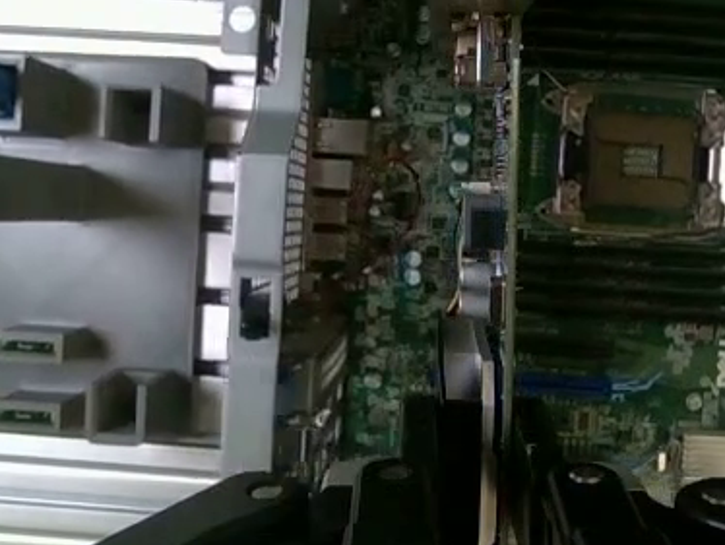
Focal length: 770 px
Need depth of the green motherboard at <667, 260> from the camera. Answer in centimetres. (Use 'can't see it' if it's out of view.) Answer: 37.5
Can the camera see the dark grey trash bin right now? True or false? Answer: false
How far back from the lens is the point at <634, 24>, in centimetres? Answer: 37.0
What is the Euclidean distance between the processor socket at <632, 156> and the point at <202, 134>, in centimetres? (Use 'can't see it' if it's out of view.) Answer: 22.8
